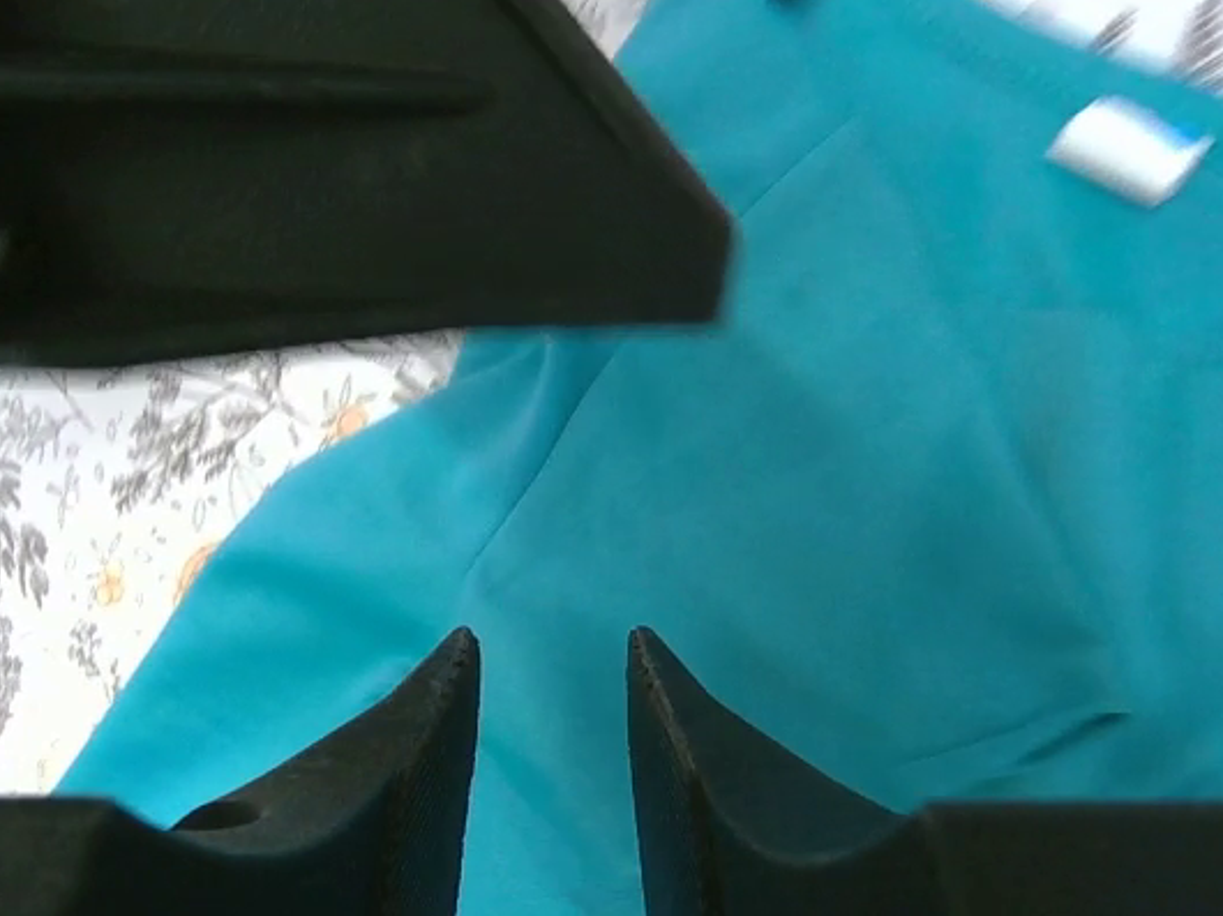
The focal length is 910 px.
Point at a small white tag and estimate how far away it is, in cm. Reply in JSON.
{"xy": [1115, 139], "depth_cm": 18.6}
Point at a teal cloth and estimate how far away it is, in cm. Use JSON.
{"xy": [956, 508], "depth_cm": 18.8}
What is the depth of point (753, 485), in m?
0.20
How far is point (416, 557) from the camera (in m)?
0.23
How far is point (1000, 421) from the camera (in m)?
0.19
